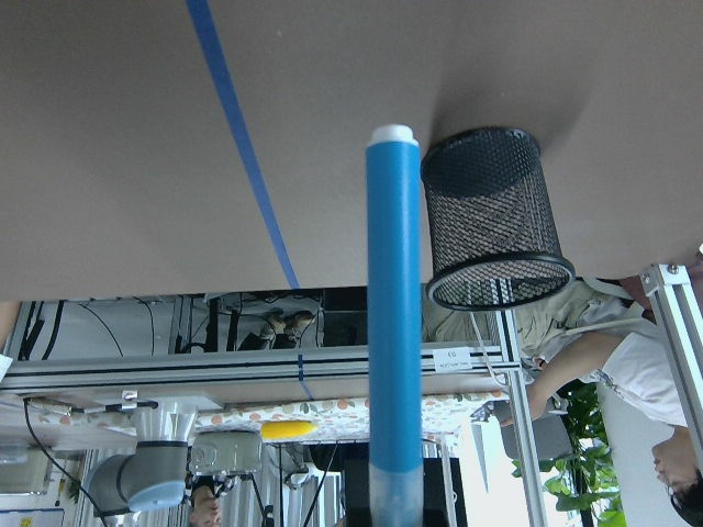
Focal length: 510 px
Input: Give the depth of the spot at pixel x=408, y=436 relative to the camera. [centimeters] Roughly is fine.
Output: 11 cm.
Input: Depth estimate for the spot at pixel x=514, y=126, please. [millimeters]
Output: Looks like 333 mm.
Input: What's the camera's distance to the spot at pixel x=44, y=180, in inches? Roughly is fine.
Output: Estimated at 15 in.
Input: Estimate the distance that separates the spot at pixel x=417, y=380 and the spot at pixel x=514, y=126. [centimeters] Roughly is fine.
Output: Approximately 27 cm.
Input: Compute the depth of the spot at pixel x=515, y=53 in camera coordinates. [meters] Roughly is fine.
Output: The camera is 0.28 m from the spot at pixel x=515, y=53.
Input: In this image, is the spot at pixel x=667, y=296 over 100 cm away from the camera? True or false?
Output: false
